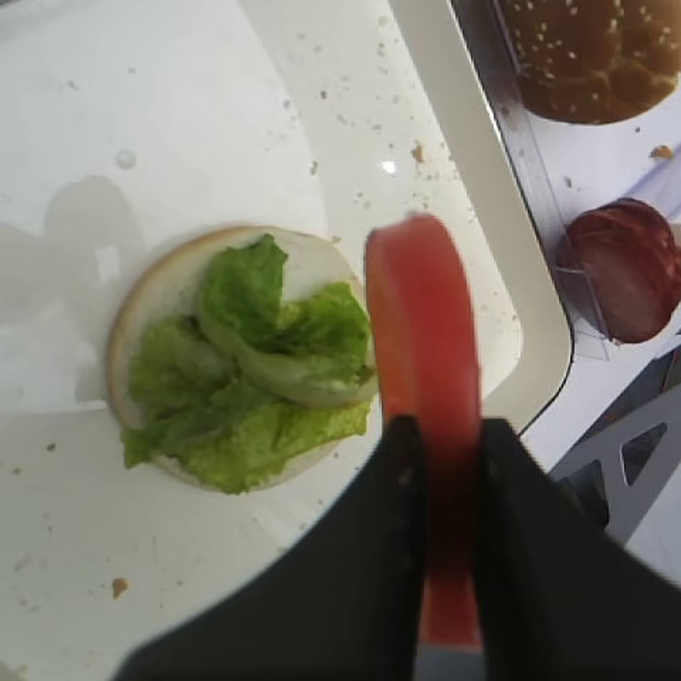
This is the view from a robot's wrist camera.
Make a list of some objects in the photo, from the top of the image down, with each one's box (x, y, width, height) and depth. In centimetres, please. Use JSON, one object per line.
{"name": "round bread bun half", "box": [106, 226, 259, 265], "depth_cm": 21.6}
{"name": "green lettuce leaf", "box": [196, 236, 181, 173], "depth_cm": 22.3}
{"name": "green lettuce leaf", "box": [129, 318, 107, 101], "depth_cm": 21.2}
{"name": "green lettuce leaf", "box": [169, 402, 201, 92], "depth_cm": 23.2}

